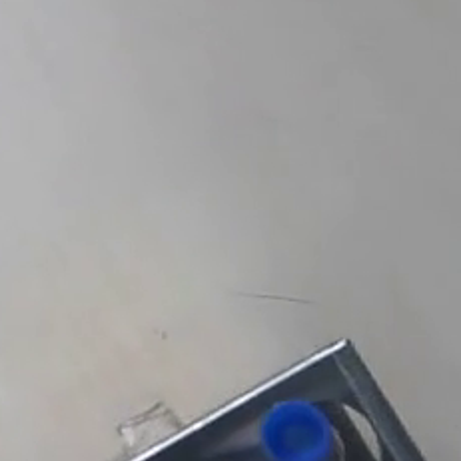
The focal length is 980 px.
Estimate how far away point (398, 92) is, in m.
0.302
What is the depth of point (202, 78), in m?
0.307
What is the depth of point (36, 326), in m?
0.299
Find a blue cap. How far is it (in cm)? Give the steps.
Pixel: (294, 426)
Opposite edges: (262, 436), (332, 436)
Apparent size = 332 - 262 = 70 px
Real size ≈ 1.2 cm
Distance from the camera = focal length × real size / apparent size = 980 × 1.2 / 70 = 16.8 cm
